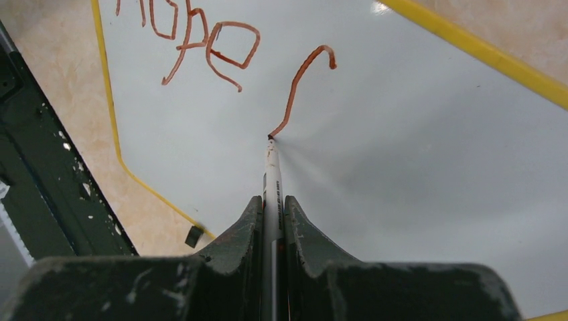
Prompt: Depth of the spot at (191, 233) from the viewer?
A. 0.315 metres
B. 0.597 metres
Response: A

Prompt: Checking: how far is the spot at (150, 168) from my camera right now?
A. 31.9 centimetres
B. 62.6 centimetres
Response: A

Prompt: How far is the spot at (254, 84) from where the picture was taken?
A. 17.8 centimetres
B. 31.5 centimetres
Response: A

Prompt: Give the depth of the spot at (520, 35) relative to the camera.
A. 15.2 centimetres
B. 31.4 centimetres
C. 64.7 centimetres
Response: B

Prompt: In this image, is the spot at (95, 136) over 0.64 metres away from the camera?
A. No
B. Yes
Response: A

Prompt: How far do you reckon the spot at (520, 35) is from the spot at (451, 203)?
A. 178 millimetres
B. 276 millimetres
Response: B

